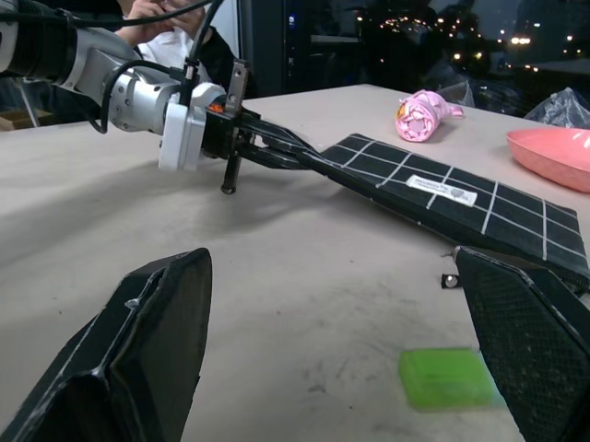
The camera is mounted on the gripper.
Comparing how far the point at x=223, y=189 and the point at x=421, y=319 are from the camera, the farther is the point at x=223, y=189.
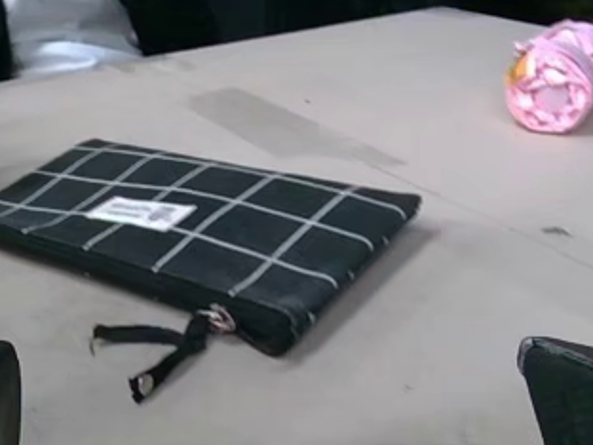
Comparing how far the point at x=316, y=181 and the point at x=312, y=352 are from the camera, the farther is the point at x=316, y=181.
